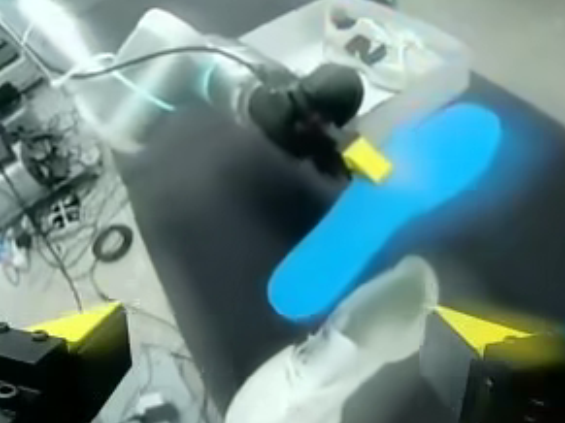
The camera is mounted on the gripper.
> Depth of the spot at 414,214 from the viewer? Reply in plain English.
That's 32.0 centimeters.
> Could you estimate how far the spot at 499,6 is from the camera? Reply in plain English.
The camera is 221.2 centimeters from the spot at 499,6.
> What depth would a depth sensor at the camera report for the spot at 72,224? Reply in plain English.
Depth: 181.1 centimeters.
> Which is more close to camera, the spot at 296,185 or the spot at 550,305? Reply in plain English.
The spot at 550,305 sits closer.
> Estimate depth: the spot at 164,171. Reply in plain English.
It's roughly 75.1 centimeters from the lens.
